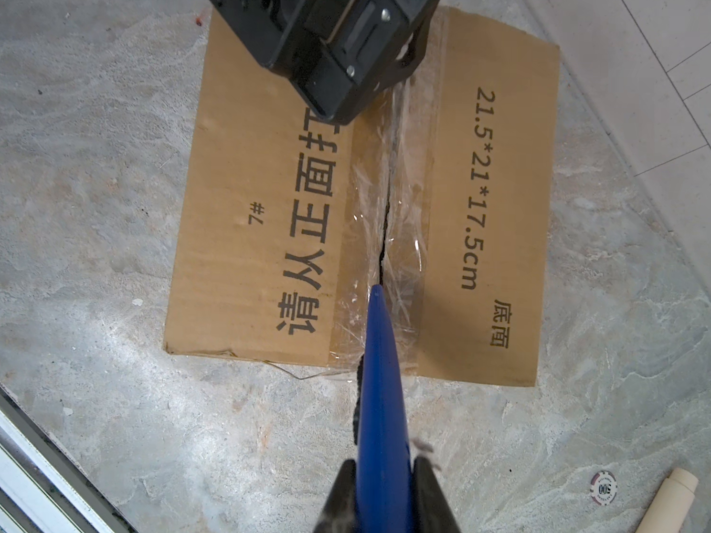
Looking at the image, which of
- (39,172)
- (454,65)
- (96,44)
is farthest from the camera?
(96,44)

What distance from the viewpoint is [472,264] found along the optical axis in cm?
18.4

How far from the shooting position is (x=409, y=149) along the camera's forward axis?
0.615 ft

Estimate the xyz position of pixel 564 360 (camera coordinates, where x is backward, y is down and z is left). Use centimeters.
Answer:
(-39.1, 11.5, -27.2)

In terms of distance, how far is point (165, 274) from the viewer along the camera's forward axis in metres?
0.338

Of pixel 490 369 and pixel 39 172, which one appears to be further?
pixel 39 172

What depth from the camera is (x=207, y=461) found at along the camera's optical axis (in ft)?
1.053

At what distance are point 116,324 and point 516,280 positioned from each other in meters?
0.359

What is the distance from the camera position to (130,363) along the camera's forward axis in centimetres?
32.3

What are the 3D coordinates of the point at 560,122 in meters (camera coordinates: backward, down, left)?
(-0.432, -0.179, -0.278)

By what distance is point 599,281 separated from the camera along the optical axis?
0.413 metres

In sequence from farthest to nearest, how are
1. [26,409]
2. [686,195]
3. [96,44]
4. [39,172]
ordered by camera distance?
[686,195], [96,44], [39,172], [26,409]

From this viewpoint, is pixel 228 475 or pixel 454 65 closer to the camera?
pixel 454 65

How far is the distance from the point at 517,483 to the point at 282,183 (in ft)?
1.373

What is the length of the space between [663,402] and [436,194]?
493 mm

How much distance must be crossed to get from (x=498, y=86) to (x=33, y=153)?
41.3 cm

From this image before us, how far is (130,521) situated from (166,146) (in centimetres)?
34.7

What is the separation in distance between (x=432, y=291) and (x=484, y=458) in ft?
0.964

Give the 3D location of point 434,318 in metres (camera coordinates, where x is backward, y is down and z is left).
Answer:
(-0.178, 0.029, -0.045)

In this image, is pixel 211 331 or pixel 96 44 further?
pixel 96 44

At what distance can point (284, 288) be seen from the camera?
168 millimetres

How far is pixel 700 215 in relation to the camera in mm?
422

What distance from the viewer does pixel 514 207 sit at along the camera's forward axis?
193 mm
